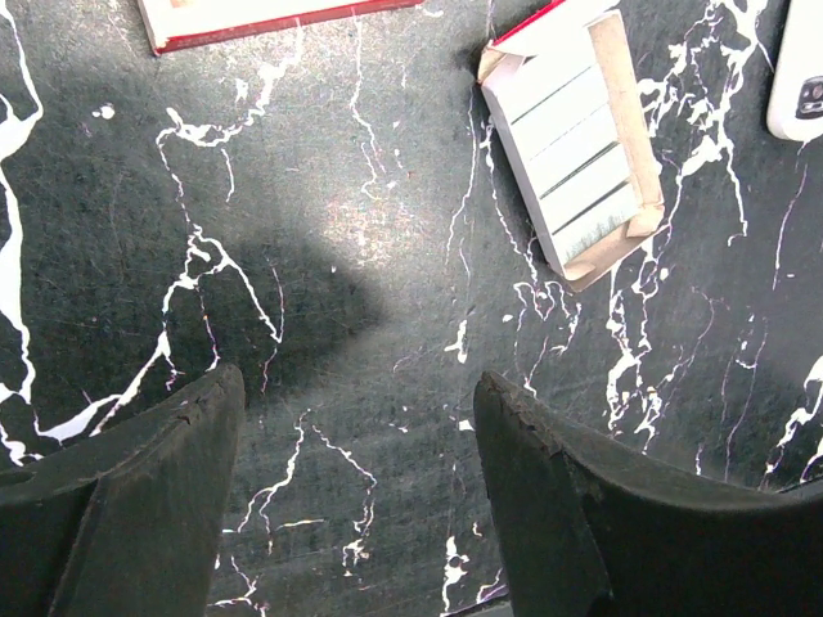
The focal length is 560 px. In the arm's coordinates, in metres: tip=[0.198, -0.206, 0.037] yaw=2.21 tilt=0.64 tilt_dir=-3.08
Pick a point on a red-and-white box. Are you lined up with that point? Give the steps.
Red-and-white box: at (180, 28)
Spot straight below the gripper: (326, 344)
Gap right in the image ~ -0.036 m
Gap up in the image ~ 0.084 m
Image right, in the arm's axes = (cos(yaw), sin(yaw)) = (cos(2.21), sin(2.21)) = (-0.597, 0.803)
Image up, in the arm's axes = (-sin(yaw), cos(yaw)) = (-0.803, -0.597)
Move = gap right * image right + gap up * image up = -0.036 * (-0.597, 0.803) + 0.084 * (-0.803, -0.597) = (-0.046, -0.079) m
Target = tip + move = (0.198, -0.206) + (-0.046, -0.079) = (0.152, -0.285) m
Length of the move = sqrt((-0.046)**2 + (-0.079)**2) = 0.091 m
Lined up (within 0.02 m)? 0.091 >= 0.02, so no
